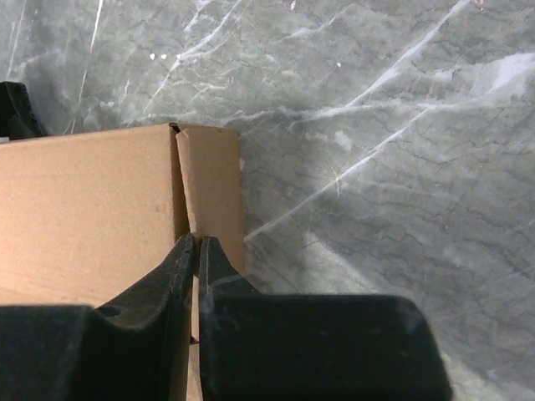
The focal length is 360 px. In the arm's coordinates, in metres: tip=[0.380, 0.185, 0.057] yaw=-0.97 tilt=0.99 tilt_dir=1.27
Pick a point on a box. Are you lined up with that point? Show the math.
Box: at (94, 198)
Spot straight below the gripper: (265, 225)
Error right in the picture: about -0.059 m
Error up in the picture: about 0.014 m
Picture right, in the arm's axes = (cos(yaw), sin(yaw)) = (cos(-0.97), sin(-0.97)) = (0.565, -0.825)
Picture up, in the arm's axes = (-sin(yaw), cos(yaw)) = (0.825, 0.565)
Move = error right * picture right + error up * picture up = -0.059 * (0.565, -0.825) + 0.014 * (0.825, 0.565) = (-0.022, 0.057) m
New position = tip + move = (0.380, 0.185) + (-0.022, 0.057) = (0.358, 0.242) m
Length of the move = sqrt((-0.022)^2 + 0.057^2) = 0.061 m
Lined up (within 0.02 m)? 0.061 >= 0.02, so no
